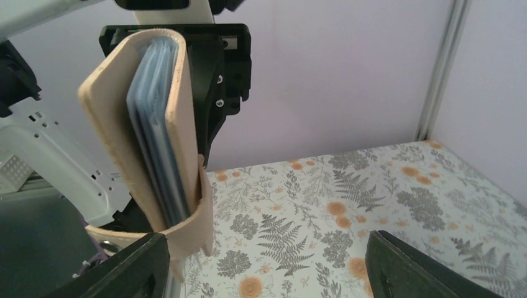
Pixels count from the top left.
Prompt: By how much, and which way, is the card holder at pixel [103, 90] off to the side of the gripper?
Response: 5.0cm to the left, roughly.

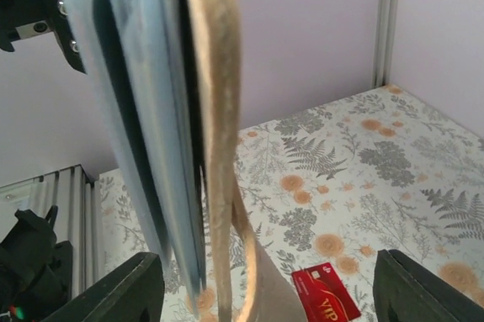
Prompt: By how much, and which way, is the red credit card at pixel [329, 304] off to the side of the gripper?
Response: 7.3cm to the right, roughly.

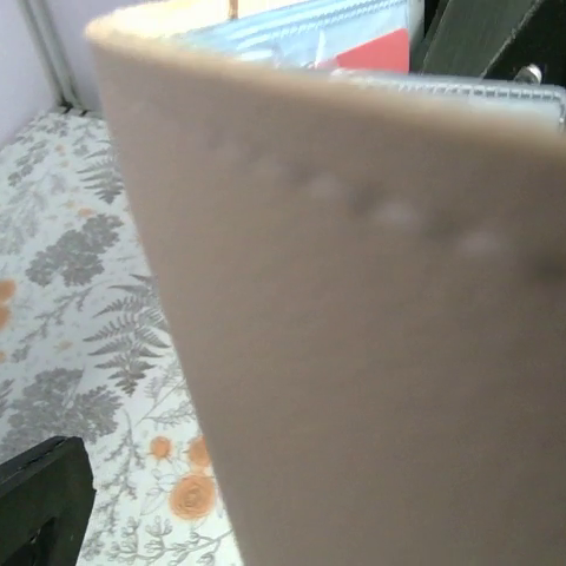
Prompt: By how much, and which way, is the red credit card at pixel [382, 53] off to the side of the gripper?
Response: 1.2cm to the right, roughly.

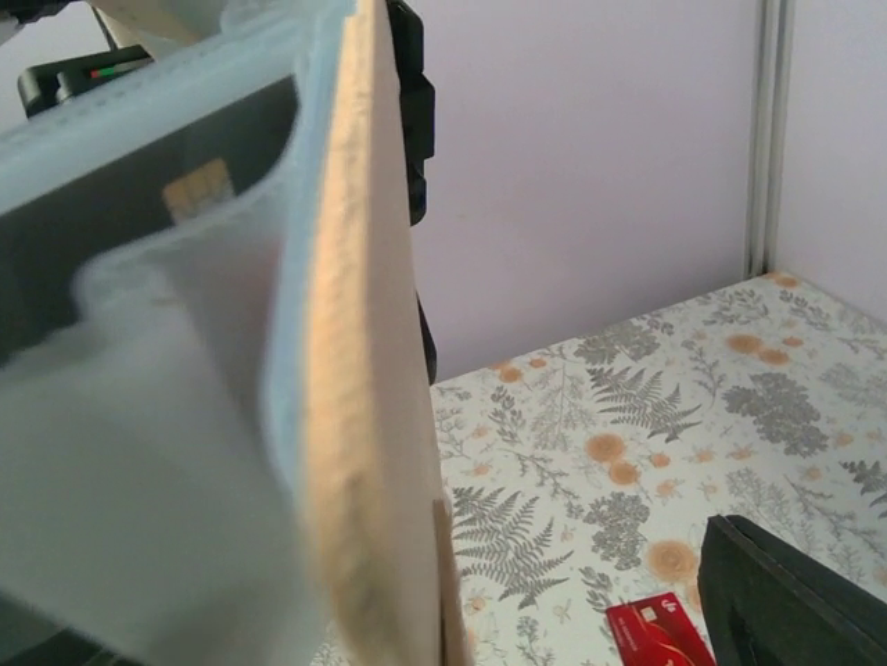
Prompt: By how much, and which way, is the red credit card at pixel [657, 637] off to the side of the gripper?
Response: 12.4cm to the right, roughly.

